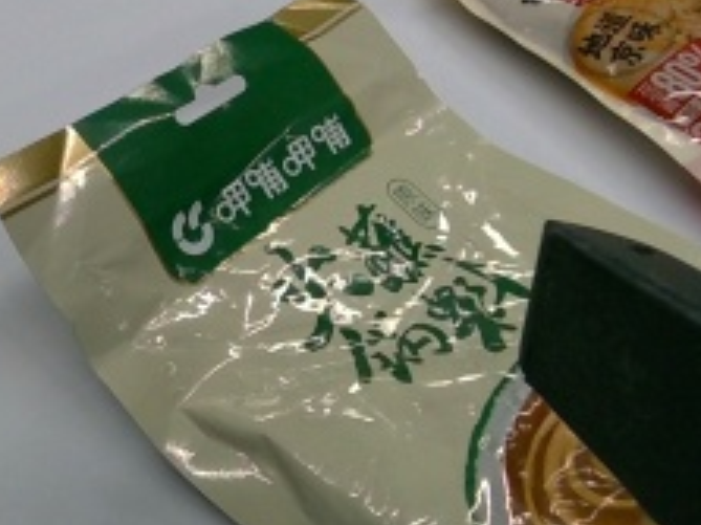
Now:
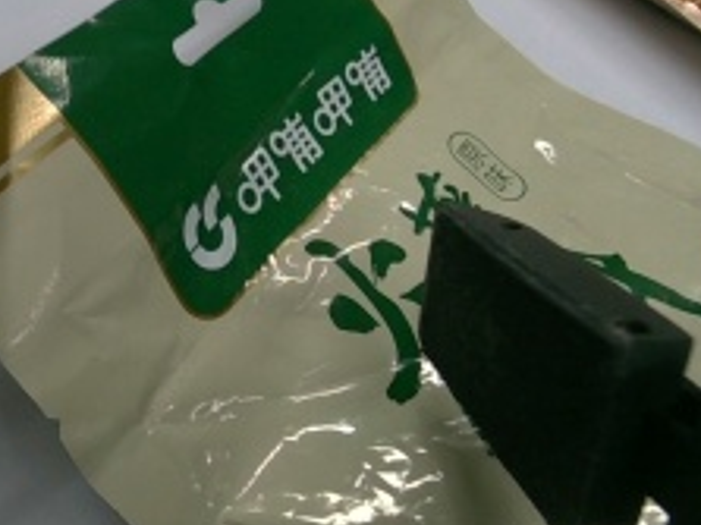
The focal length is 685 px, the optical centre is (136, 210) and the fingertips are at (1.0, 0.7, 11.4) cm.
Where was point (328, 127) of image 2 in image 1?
[294, 170]
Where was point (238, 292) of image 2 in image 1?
[210, 270]
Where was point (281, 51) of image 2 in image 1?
[260, 118]
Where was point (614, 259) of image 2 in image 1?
[507, 277]
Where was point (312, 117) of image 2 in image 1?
[282, 162]
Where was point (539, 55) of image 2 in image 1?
[480, 125]
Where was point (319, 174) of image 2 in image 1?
[282, 200]
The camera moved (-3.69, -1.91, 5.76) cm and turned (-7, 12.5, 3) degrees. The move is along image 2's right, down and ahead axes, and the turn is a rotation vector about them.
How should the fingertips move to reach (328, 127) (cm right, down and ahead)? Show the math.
In image 1: (294, 170)
Lens distortion: small
Corrected for the turn = (294, 170) rotated by (7, -12.5, -3) degrees = (138, 83)
Shift in x = 138 - 328 = -190 px
Pixels from centre = 138 - 136 = 2 px
Depth = (focal length * move right - pixels from centre * move ahead) / shift = (685 * (-3.69) - 2 * 5.76) / (-190) = (-2527.65 - 11.52) / (-190) = -2539.17 / (-190) = 13.4 cm
Right of the camera = (x - centre x) * depth / focal length = (328 - 136) * 13.4 / 685 = 3.8 cm
Down from the camera = (y - centre y) * depth / focal length = (127 - 210) * 13.4 / 685 = -1.6 cm
Offset = (right, down, depth) - fingertips = (3.8, -1.6, 13.4) - (1.0, 0.7, 11.4) = (2.8, -2.3, 2.0) cm
Between the fingers? no
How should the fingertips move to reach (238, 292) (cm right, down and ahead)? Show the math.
In image 1: (210, 270)
Lens distortion: small
Corrected for the turn = (210, 270) rotated by (7, -12.5, -3) degrees = (61, 186)
Shift in x = 61 - 238 = -177 px
Pixels from centre = 61 - 136 = -75 px
Depth = (focal length * move right - pixels from centre * move ahead) / shift = (685 * (-3.69) - (-75) * 5.76) / (-177) = (-2527.65 - (-432)) / (-177) = -2095.65 / (-177) = 11.8 cm
Right of the camera = (x - centre x) * depth / focal length = (238 - 136) * 11.8 / 685 = 1.8 cm
Down from the camera = (y - centre y) * depth / focal length = (292 - 210) * 11.8 / 685 = 1.4 cm
Offset = (right, down, depth) - fingertips = (1.8, 1.4, 11.8) - (1.0, 0.7, 11.4) = (0.8, 0.7, 0.4) cm
Between the fingers? yes
